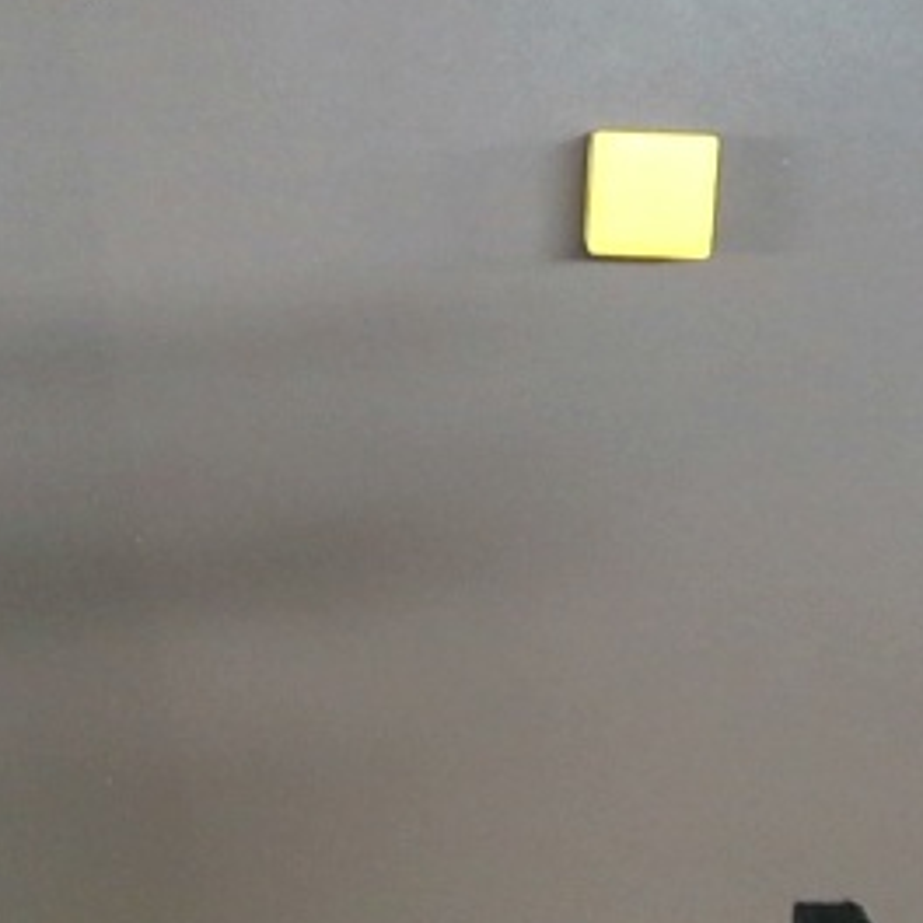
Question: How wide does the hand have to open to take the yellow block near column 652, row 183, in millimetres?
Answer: around 51 millimetres

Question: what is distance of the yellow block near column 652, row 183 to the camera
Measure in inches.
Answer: around 21.8 inches

